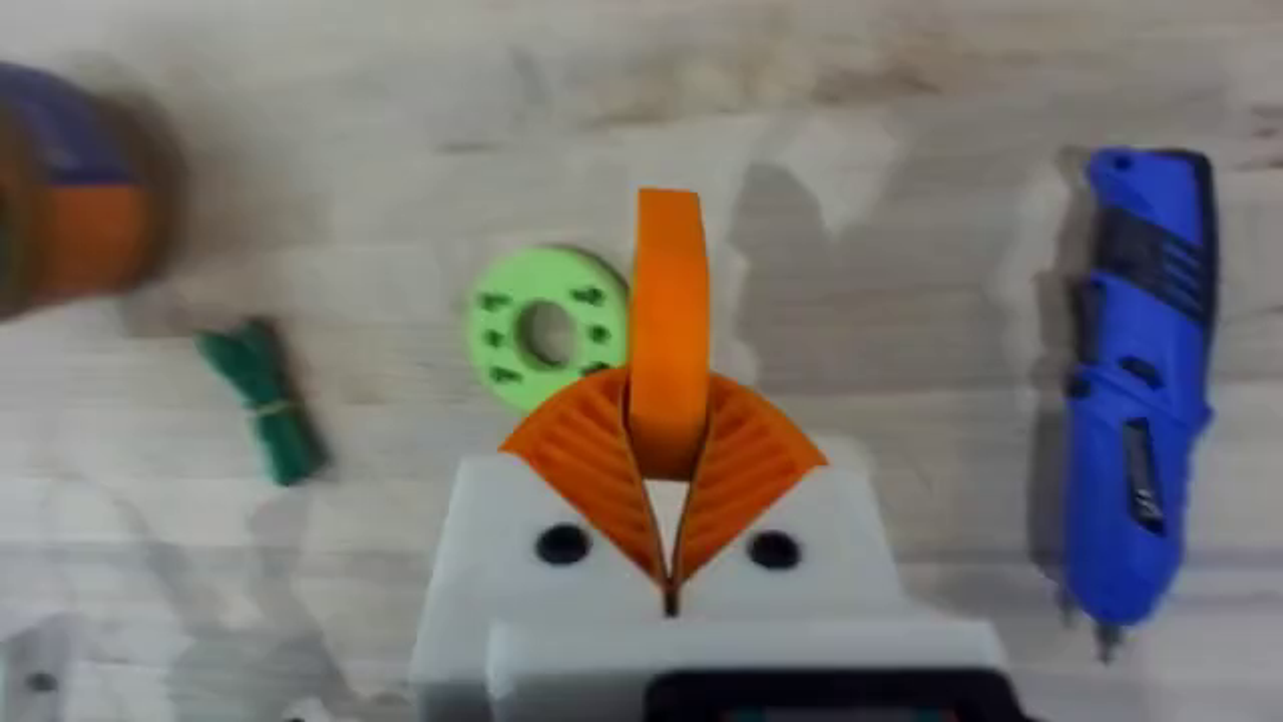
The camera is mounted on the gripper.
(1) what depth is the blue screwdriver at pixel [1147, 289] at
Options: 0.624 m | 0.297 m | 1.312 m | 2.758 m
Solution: 0.297 m
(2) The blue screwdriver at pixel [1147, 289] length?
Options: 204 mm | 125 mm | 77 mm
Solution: 204 mm
